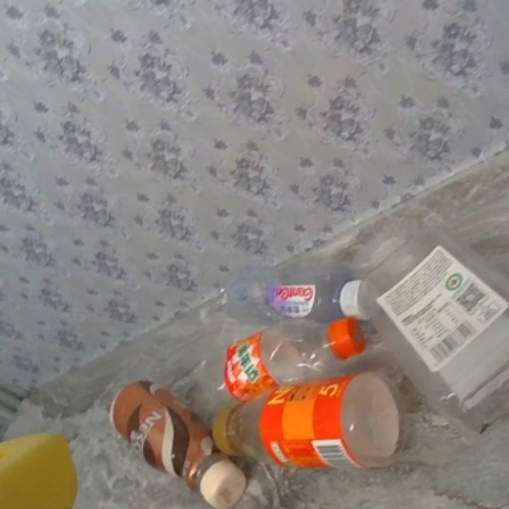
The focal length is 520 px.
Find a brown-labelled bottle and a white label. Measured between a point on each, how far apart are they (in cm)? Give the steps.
Brown-labelled bottle: at (175, 443), depth ~ 42.3 cm
White label: at (440, 305), depth ~ 33.6 cm
Gap in the image plane ~ 23.2 cm
Depth gap = 42.3 - 33.6 = 8.7 cm
Straight-line distance = sqrt(gap in the image plane**2 + depth gap**2) = sqrt(23.2**2 + 8.7**2) = 24.8 cm
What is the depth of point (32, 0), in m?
0.425
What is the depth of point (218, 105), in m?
0.484
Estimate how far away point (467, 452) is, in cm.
31.6
